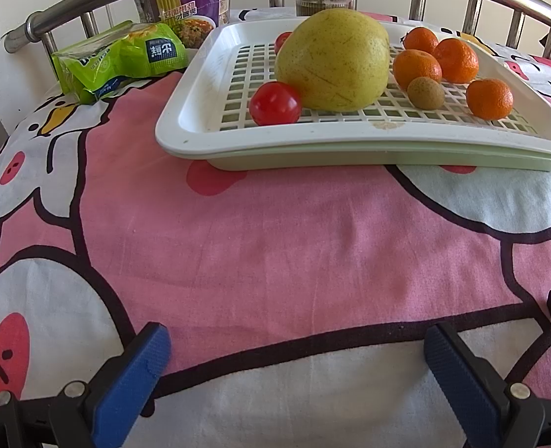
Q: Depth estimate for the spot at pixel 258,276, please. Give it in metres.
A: 0.128 metres
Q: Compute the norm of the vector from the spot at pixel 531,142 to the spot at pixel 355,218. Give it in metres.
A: 0.123 metres
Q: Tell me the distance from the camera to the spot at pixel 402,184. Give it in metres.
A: 0.159 metres
